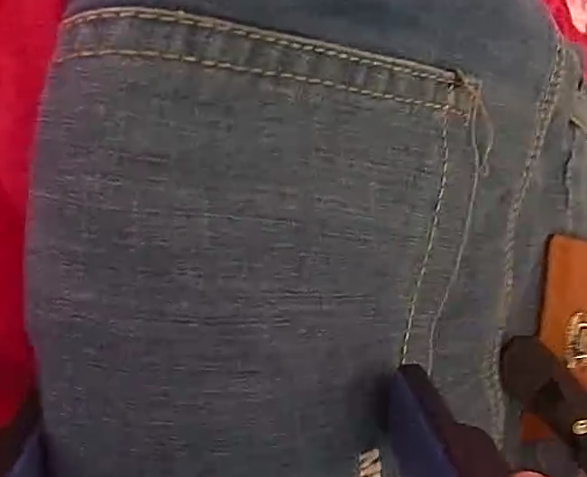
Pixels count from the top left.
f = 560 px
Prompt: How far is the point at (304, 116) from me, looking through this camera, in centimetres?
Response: Depth: 10.6 cm.

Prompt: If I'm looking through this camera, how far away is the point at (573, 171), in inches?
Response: Somewhere near 7.9 in.

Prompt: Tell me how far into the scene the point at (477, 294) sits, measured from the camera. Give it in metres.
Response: Close to 0.154 m.

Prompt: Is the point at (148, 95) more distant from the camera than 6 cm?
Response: yes

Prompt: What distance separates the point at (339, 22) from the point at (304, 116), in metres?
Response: Roughly 0.022 m in a straight line.

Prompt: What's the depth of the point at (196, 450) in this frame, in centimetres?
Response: Looks like 9.9 cm.

